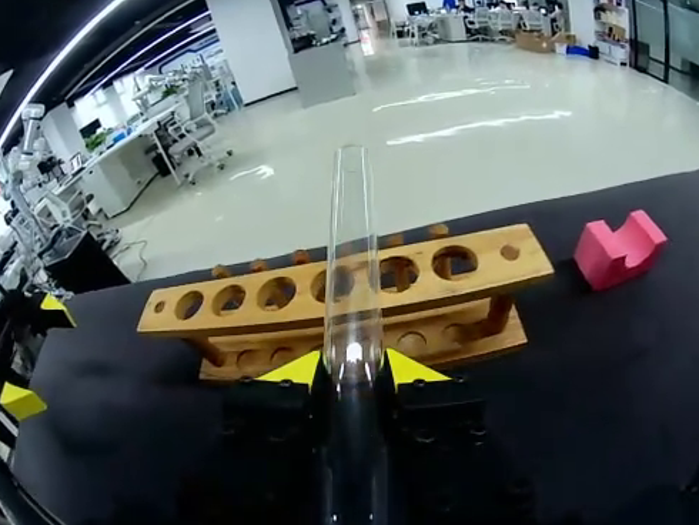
<question>camera distance: the point at (149,288) less than the point at (248,12)? Answer yes or no.</question>
<answer>yes</answer>
<question>camera distance: the point at (410,141) less than the point at (539,187)? Answer yes or no.</question>
<answer>no</answer>
<question>camera distance: the point at (381,99) less than the point at (174,218)? Answer yes or no.</question>
<answer>no</answer>
<question>camera to the point at (461,33) distance pls
Give it in m. Use a full sentence.</question>
<answer>The distance from the camera to the point at (461,33) is 4.49 m.</answer>
<question>Next, the distance between the point at (461,33) and the point at (149,288). Give it in m. Use a full sentence.</question>
<answer>The distance separating the point at (461,33) and the point at (149,288) is roughly 6.73 m.</answer>
<question>Compute the norm of the vector from the point at (410,141) to the point at (539,187). Give it in m. Use a full sentence.</question>
<answer>The real-world distance between the point at (410,141) and the point at (539,187) is approximately 1.07 m.</answer>
